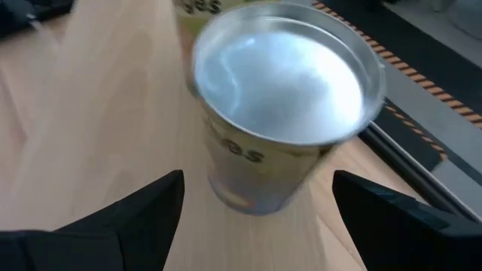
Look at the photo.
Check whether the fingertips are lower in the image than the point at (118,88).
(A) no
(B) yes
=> B
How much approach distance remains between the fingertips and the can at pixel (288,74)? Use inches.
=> 0.2 in
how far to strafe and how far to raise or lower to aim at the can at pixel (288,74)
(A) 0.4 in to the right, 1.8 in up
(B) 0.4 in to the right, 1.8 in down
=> A
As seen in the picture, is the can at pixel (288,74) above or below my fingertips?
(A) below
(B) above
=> B
